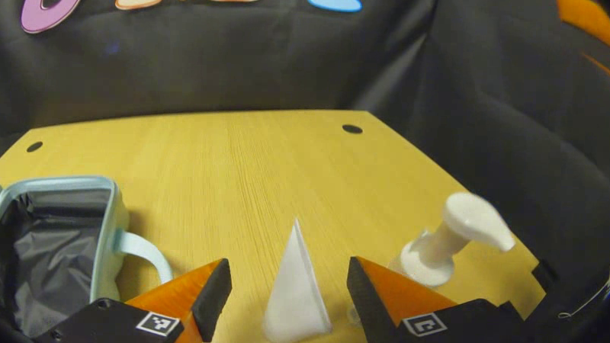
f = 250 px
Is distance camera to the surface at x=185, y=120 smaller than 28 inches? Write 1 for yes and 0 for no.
1
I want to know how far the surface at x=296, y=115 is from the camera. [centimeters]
61.4 centimeters
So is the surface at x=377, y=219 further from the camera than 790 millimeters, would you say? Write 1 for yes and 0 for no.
0
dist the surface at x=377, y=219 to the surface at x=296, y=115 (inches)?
15.4 inches
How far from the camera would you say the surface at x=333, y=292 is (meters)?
0.228 meters
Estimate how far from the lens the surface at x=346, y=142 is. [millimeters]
526 millimeters
